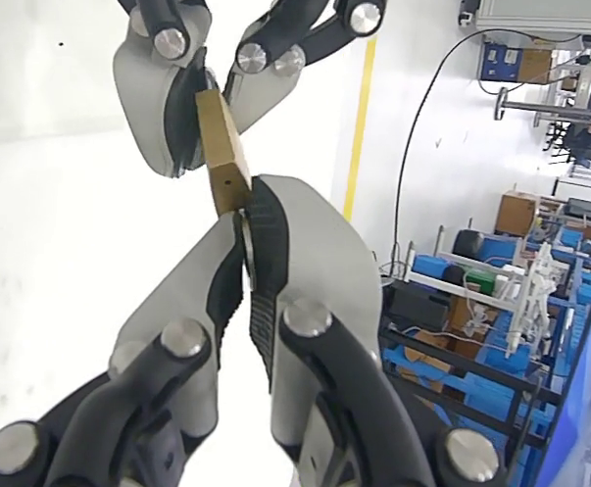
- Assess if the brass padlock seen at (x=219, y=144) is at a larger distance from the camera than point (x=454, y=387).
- no
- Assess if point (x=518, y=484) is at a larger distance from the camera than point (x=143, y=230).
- yes
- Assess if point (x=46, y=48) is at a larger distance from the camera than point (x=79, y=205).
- no
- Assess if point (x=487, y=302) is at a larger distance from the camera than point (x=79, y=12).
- yes
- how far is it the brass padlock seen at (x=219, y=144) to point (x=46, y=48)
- about 16 centimetres
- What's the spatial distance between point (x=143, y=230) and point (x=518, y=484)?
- about 300 centimetres
